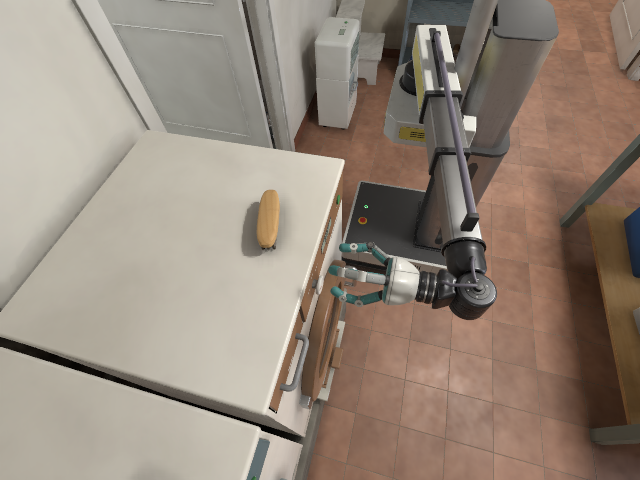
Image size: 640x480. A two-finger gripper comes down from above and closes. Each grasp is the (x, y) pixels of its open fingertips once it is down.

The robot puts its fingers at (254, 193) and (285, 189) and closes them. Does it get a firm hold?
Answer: No

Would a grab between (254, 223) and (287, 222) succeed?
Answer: Yes

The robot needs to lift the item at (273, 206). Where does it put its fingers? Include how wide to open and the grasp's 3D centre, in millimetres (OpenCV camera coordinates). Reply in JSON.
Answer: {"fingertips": [[255, 223], [284, 223]], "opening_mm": 65, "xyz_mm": [-110, -37, 739]}

